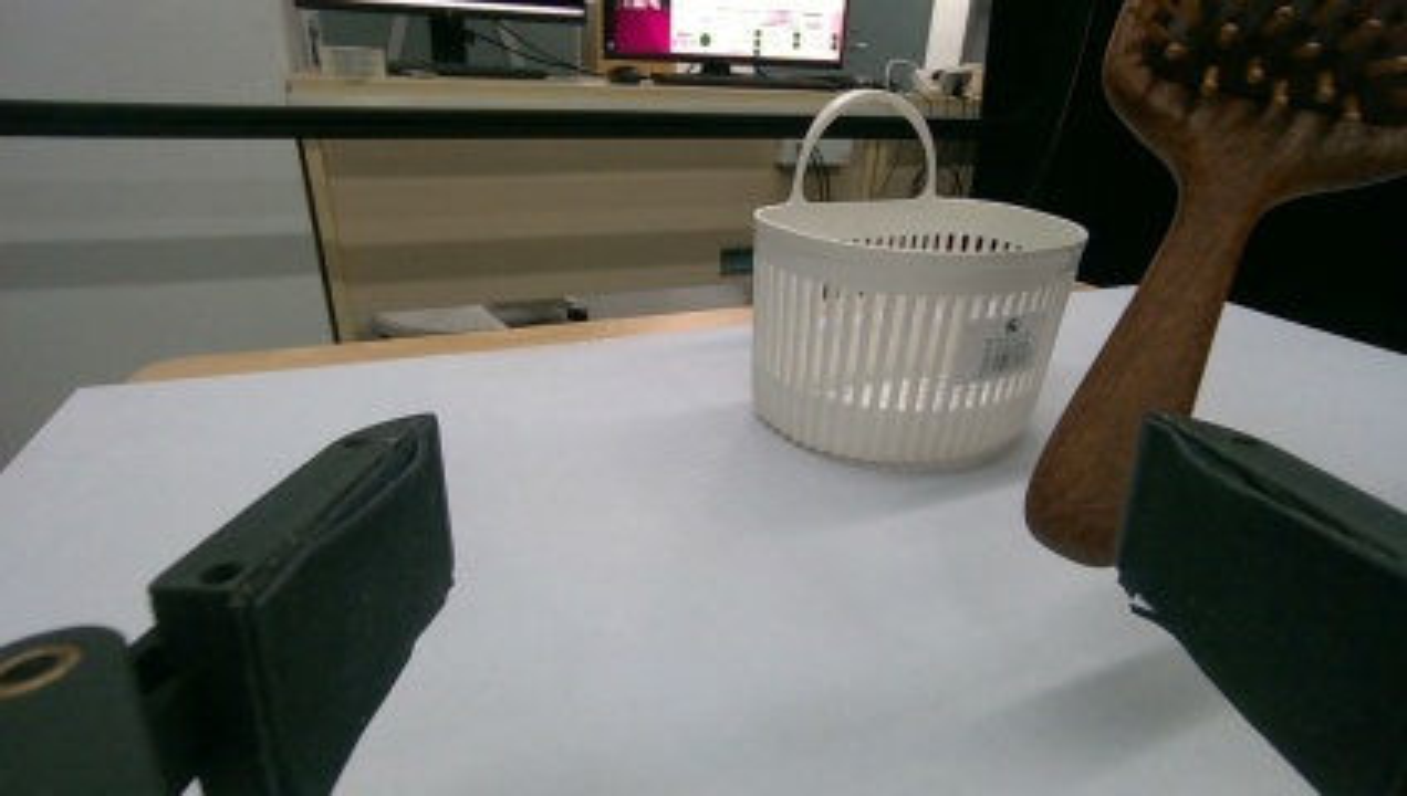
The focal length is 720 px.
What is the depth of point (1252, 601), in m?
0.075
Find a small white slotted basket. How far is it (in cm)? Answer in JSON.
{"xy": [910, 290], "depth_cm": 29.0}
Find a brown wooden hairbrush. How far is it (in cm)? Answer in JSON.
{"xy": [1252, 87], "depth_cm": 18.1}
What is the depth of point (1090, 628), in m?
0.237
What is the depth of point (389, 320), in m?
1.409
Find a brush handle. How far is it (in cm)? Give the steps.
Location: (1149, 363)
Edges: (1055, 551), (1241, 188)
Size in the image = sqrt((1241 - 1055)^2 + (551 - 188)^2) = 408 px
Physical size: about 10.4 cm
Depth = focal length * physical size / size in the image = 720 * 10.4 / 408 = 18.4 cm
